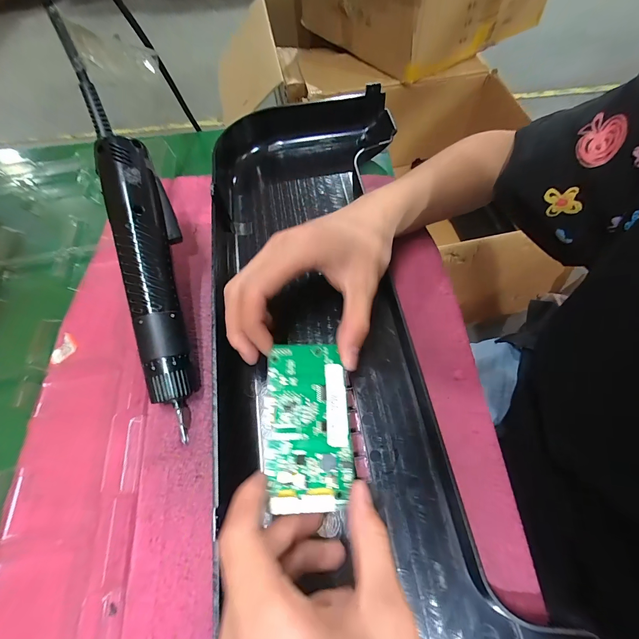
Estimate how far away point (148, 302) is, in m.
0.222
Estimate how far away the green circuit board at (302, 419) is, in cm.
19.0
